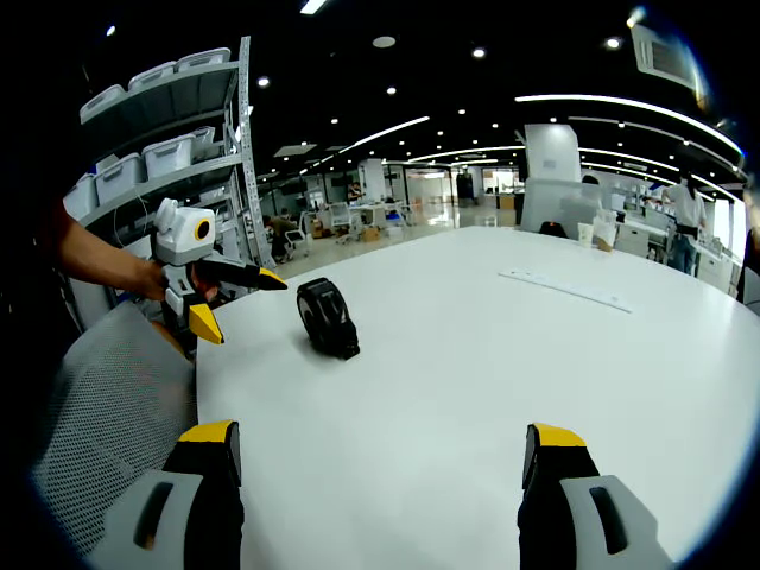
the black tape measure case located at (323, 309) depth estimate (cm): 29
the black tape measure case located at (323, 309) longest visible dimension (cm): 10
